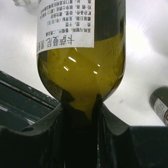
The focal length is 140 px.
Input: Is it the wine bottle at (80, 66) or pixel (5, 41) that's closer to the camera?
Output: the wine bottle at (80, 66)
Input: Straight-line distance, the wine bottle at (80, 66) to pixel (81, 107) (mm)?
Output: 34 millimetres
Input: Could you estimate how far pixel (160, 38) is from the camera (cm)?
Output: 30.6 centimetres
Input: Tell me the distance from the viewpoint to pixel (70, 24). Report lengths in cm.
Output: 8.5 centimetres
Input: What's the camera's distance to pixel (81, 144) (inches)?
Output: 4.4 inches
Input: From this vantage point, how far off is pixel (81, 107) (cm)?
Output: 10.8 centimetres
